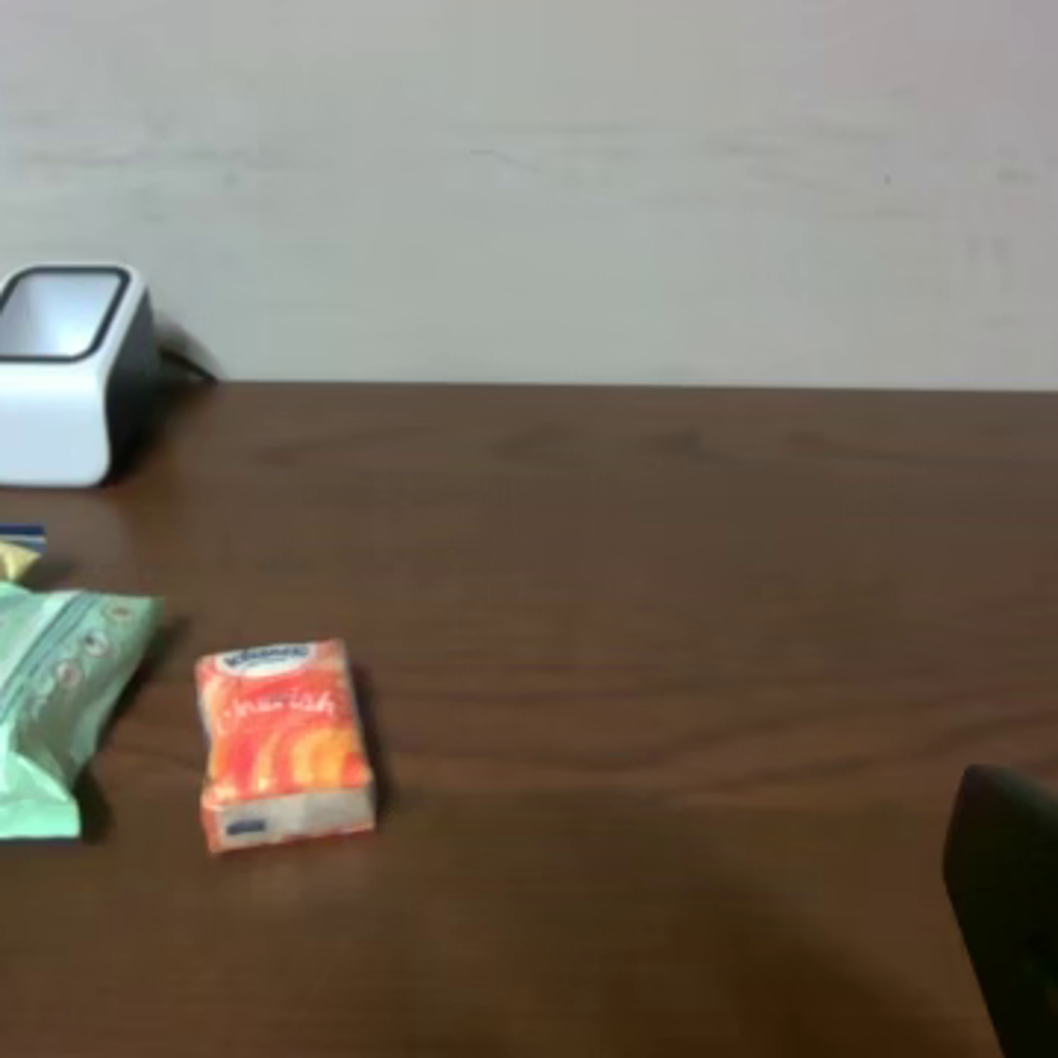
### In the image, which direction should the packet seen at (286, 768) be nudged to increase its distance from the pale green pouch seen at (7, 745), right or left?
right

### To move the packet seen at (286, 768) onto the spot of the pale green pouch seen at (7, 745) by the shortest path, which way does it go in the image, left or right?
left

